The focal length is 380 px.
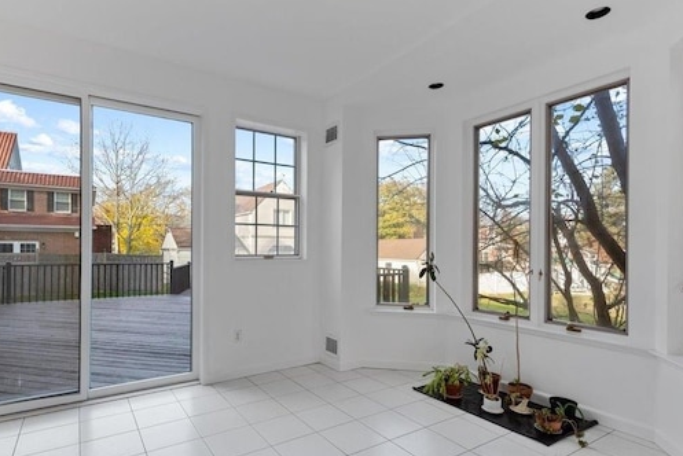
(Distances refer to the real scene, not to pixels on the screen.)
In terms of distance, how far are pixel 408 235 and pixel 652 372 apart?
82.5 inches

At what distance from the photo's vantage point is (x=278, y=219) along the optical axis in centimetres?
393

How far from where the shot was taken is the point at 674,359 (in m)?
2.45

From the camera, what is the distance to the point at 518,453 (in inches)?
93.1

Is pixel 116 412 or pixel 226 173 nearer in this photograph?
pixel 116 412

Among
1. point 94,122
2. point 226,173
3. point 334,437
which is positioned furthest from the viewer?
point 226,173

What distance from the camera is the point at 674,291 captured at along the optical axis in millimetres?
2542

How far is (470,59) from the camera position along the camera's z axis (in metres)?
3.16

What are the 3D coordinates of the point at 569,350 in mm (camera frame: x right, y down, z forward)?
(1691, 932, 3006)

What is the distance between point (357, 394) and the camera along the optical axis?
3.18m

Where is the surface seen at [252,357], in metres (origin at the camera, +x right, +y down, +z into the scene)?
(-0.88, 1.26, 3.57)

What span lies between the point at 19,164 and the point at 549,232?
13.6ft

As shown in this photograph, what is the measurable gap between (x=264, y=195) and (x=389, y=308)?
5.66 feet

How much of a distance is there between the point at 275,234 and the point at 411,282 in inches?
58.9

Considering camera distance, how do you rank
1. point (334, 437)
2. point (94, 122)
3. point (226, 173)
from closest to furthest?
point (334, 437) < point (94, 122) < point (226, 173)

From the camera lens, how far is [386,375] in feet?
12.1

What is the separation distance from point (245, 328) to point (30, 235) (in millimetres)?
1898

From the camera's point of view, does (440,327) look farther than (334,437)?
Yes

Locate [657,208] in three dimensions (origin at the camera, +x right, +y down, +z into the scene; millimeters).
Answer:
(1998, -116, 2667)

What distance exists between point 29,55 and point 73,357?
7.44ft

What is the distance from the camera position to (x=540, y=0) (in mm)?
2452

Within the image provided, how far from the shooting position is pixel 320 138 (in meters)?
4.12

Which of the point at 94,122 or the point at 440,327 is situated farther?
the point at 440,327
